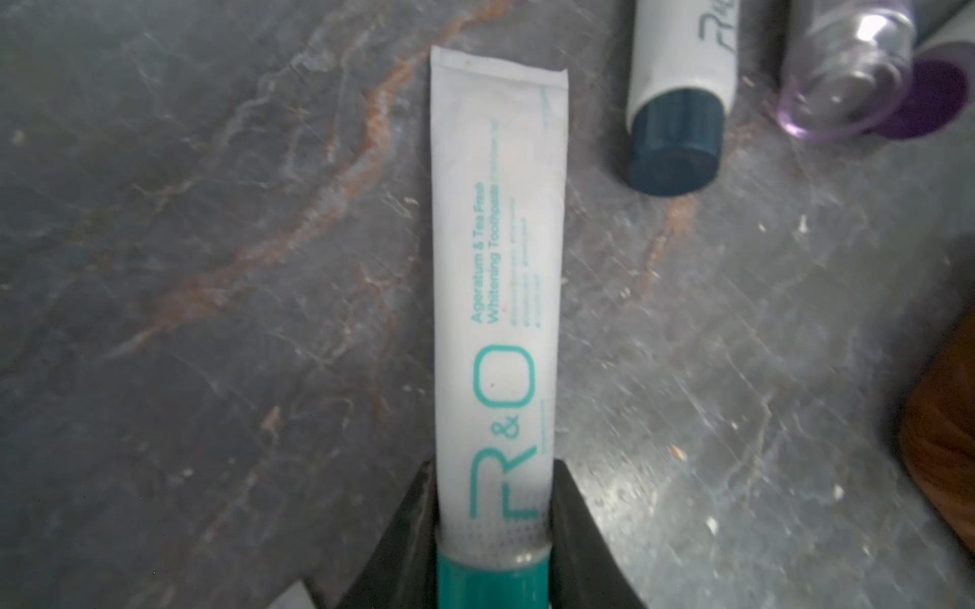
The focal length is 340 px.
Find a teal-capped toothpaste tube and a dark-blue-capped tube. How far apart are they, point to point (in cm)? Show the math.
Teal-capped toothpaste tube: pixel (496, 237), depth ~ 8.9 cm
Dark-blue-capped tube: pixel (677, 116), depth ~ 10.1 cm
Offset in the image plane ~ 6.5 cm
Depth offset = 10.1 - 8.9 = 1.2 cm
Total distance = sqrt(offset in the image plane**2 + depth offset**2) = sqrt(6.5**2 + 1.2**2) = 6.6 cm
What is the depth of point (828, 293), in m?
0.13
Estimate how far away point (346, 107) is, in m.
0.11
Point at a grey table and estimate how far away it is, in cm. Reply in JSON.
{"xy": [210, 316], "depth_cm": 9.9}
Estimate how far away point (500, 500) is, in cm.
7.4
